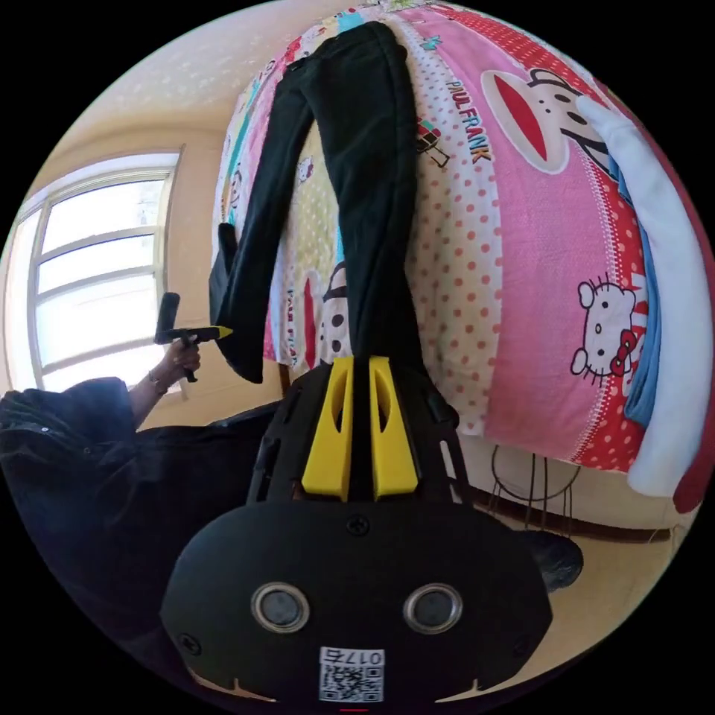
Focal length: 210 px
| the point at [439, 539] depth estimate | 4.1 centimeters |
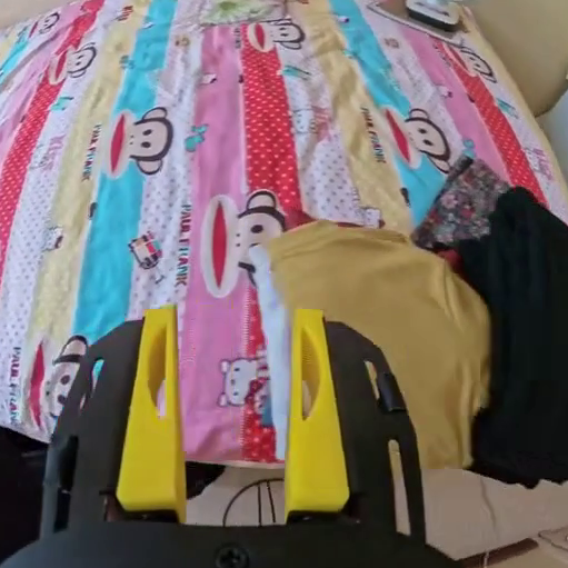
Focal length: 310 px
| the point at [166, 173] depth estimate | 58.9 centimeters |
